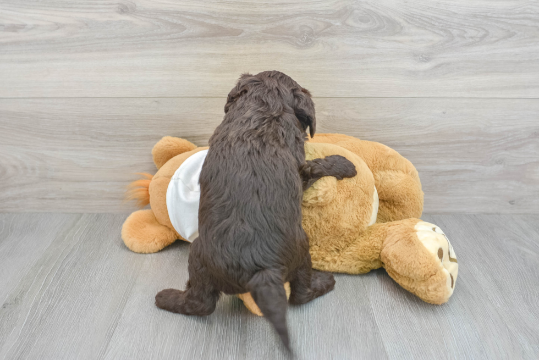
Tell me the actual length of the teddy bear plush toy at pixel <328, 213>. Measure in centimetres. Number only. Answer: 56.0
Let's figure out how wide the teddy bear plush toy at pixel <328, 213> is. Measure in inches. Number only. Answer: 13.2
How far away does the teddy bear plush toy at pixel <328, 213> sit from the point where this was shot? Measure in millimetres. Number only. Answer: 817
